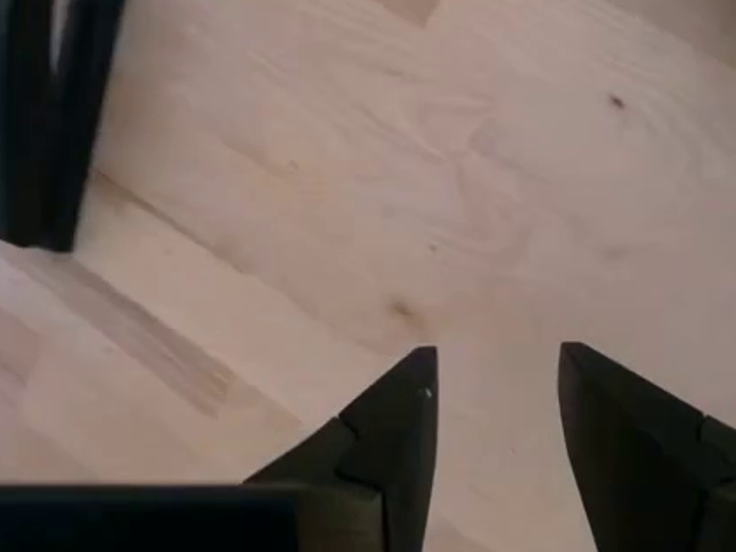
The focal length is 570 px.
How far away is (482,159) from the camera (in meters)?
0.247

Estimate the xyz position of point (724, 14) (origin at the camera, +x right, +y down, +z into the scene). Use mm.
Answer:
(146, -107, 213)

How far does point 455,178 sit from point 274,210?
0.293 feet

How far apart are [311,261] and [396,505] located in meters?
0.218

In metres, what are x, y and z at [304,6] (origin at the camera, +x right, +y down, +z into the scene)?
(-0.029, -0.128, 0.271)

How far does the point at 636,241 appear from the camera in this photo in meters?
0.228

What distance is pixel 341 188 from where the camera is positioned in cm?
26.9

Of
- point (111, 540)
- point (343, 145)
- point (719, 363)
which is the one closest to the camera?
point (111, 540)

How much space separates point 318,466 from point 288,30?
10.02 inches

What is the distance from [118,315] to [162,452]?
0.074 m

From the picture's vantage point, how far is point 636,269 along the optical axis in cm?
22.8

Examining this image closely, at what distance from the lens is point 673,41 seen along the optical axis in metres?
0.220

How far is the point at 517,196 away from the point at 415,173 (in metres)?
0.047

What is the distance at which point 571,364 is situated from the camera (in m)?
0.094

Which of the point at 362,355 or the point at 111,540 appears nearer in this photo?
the point at 111,540

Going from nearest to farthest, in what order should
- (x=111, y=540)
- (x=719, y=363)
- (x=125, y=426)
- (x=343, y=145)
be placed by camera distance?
(x=111, y=540), (x=719, y=363), (x=343, y=145), (x=125, y=426)

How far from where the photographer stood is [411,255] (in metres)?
0.260

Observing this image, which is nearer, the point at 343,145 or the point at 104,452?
the point at 343,145

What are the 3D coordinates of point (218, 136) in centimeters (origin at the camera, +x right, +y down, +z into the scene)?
(-7.2, -6.9, 28.8)

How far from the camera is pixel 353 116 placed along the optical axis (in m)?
0.266

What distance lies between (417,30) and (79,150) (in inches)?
7.09

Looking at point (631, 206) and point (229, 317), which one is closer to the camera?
point (631, 206)

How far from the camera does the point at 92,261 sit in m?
0.315
